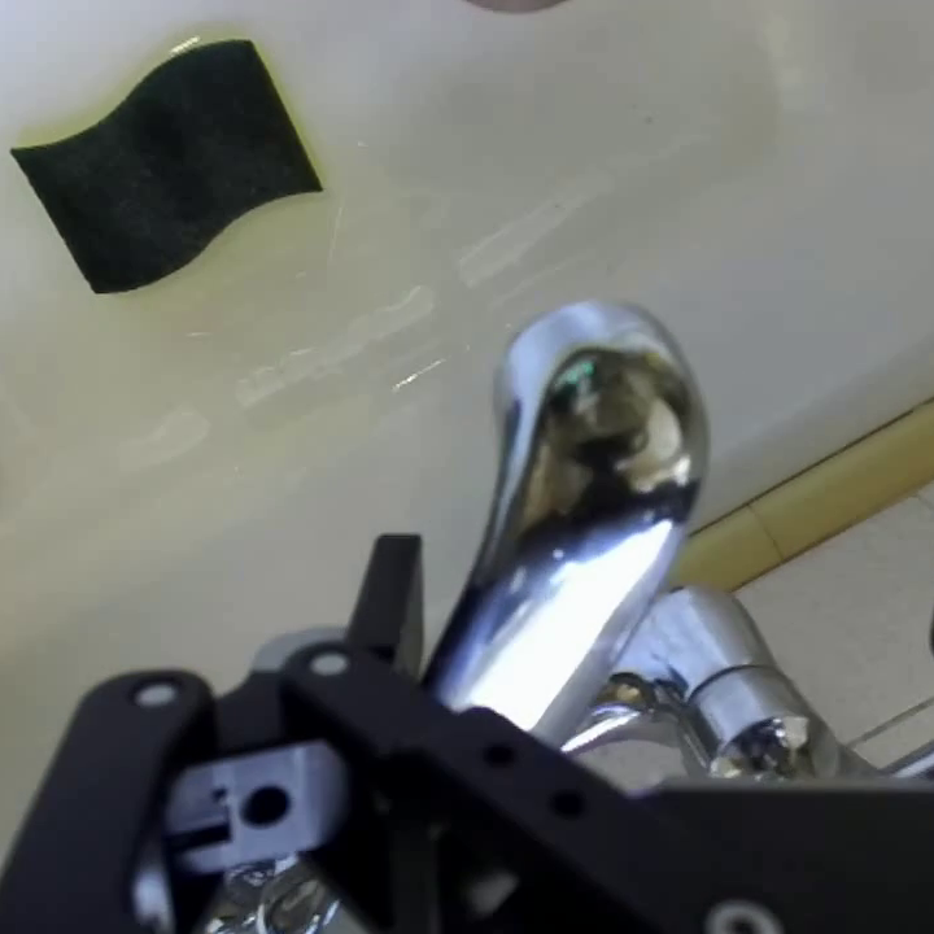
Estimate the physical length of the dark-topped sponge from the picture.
About 0.115 m.

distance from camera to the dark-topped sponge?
About 0.422 m.

